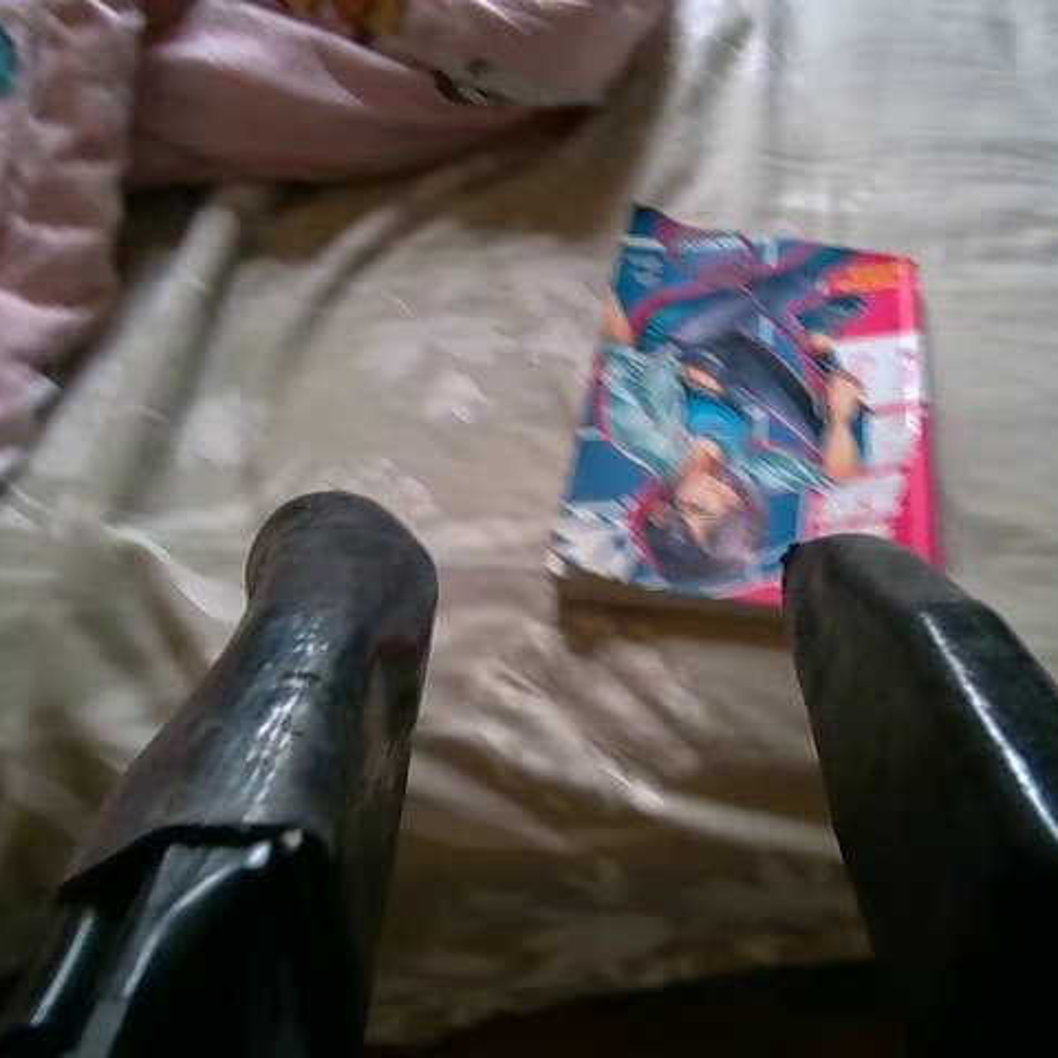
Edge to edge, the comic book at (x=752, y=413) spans 14.0 centimetres.
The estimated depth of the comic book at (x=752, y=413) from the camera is 36.1 centimetres.
